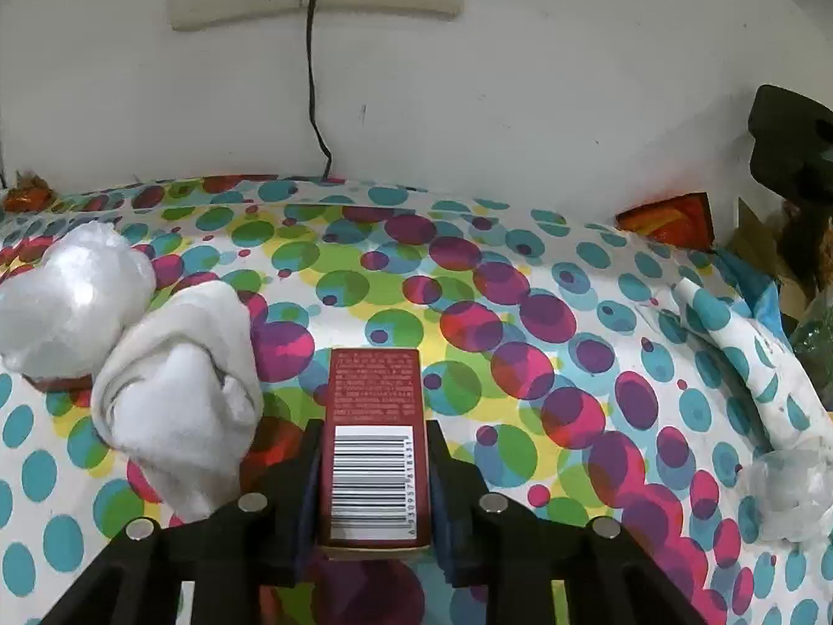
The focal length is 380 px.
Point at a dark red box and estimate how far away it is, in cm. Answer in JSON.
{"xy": [372, 397], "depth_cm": 10.7}
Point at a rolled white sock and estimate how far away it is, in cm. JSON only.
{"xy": [181, 397], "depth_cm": 8.8}
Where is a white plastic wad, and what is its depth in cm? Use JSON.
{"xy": [70, 304], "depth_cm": 8.8}
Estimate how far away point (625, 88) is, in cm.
15.2
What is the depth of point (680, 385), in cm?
14.0
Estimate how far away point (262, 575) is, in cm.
6.4
